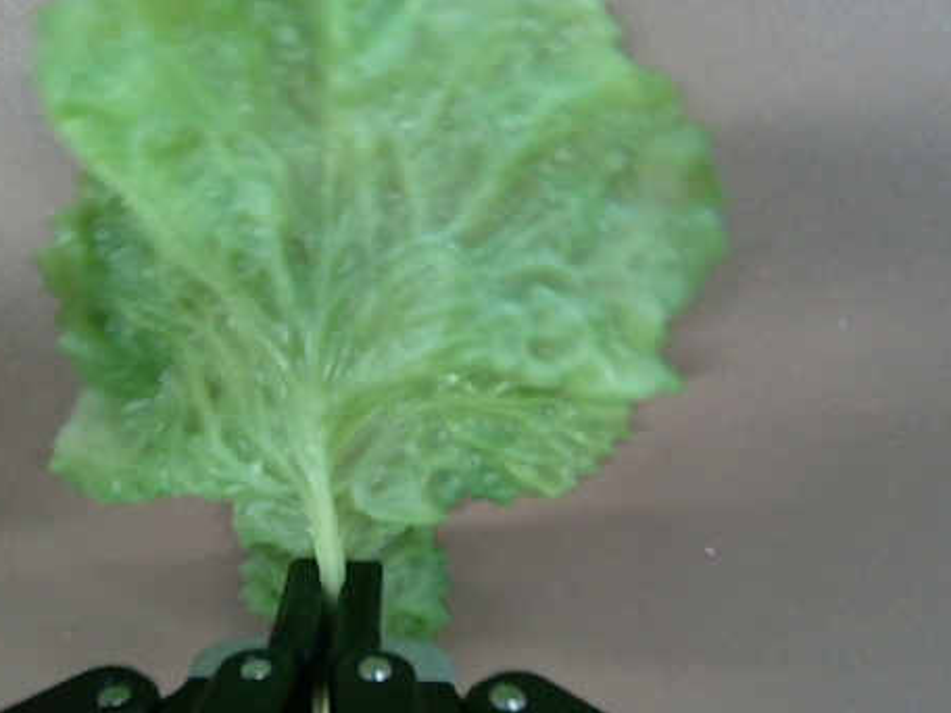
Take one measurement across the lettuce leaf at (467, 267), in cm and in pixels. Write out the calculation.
Actual size ≈ 12.2 cm
Edge pixels: (47, 281), (718, 259)
Apparent size = √((718 - 47)² + (281 - 259)²) = 671 px
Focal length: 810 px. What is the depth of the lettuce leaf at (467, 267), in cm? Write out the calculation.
Distance = focal length × actual size / apparent size = 810 × 12.2 / 671 = 14.7 cm
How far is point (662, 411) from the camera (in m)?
0.153
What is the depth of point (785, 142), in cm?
13.9
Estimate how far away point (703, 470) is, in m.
0.155
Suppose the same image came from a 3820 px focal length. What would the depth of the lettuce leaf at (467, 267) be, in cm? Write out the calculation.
Distance = focal length × actual size / apparent size = 3820 × 12.2 / 671 = 69.5 cm
